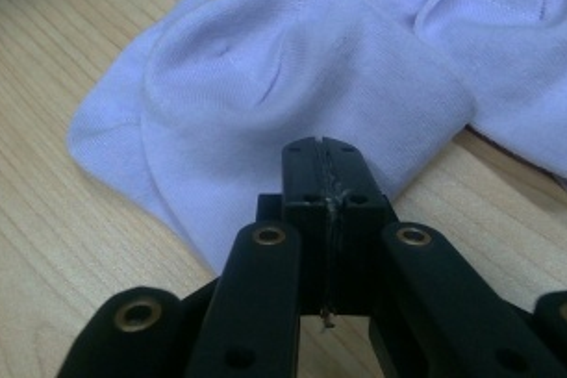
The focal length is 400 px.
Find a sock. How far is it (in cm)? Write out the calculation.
Pixel: (277, 63)
Edge pixels: (163, 222), (373, 7)
Apparent size = √((373 − 163)² + (222 − 7)²) = 301 px
Real size ≈ 8.3 cm
Depth = focal length × real size / apparent size = 400 × 8.3 / 301 = 11.0 cm
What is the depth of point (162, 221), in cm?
11.8
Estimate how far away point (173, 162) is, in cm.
12.1
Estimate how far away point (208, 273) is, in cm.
9.7
